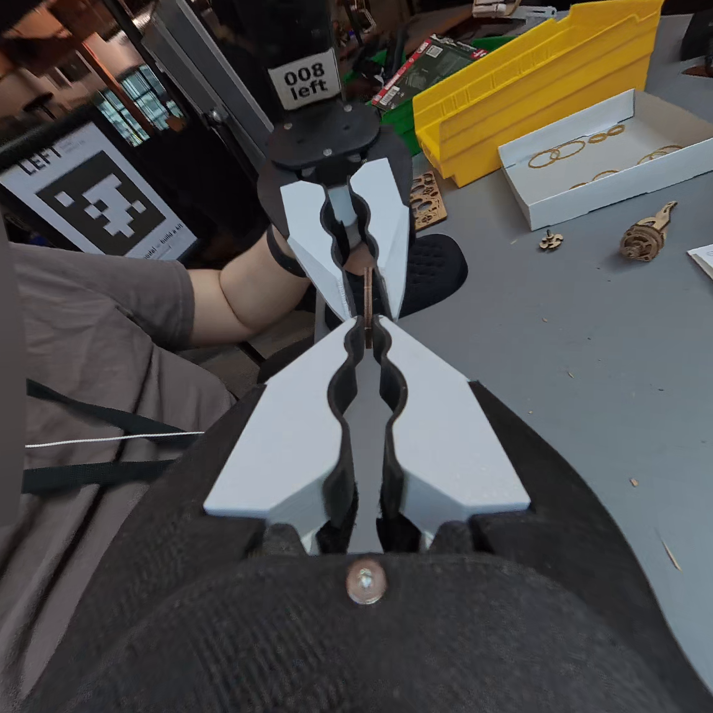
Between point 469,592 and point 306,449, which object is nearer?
point 469,592

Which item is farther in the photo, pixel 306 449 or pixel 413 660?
pixel 306 449

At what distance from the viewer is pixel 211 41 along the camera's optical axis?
53.6cm

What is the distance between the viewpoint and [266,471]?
0.073 m

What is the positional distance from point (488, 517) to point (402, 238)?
0.142m

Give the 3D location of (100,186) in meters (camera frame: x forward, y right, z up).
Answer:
(0.663, -0.485, 0.325)

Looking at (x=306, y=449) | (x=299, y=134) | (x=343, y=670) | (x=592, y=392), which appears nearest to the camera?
(x=343, y=670)

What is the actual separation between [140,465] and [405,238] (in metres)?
0.266

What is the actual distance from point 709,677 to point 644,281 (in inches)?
9.91

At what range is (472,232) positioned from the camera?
0.424 metres

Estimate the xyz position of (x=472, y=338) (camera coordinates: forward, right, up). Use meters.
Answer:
(0.315, 0.112, 0.017)

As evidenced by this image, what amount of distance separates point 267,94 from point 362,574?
99.8cm

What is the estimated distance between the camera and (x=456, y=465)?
0.072 meters

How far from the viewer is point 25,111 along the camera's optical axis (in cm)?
451.3

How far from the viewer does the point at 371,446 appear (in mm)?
294

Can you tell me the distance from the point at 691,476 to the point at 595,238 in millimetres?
237

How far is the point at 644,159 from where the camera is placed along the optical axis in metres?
0.355

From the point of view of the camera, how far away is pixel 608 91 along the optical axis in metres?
0.425

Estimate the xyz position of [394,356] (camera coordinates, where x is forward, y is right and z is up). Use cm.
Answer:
(10.5, 1.2, 0.0)

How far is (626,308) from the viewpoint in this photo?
259mm

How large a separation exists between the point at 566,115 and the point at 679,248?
0.986 ft

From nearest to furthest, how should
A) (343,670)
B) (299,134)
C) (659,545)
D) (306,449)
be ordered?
(343,670)
(306,449)
(659,545)
(299,134)
